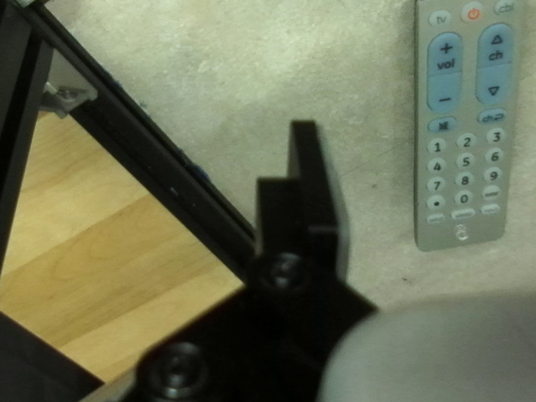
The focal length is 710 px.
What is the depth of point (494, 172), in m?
0.36
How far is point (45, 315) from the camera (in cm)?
42.9
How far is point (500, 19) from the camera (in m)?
0.31
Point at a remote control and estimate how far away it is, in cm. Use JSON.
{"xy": [468, 14], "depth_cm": 30.7}
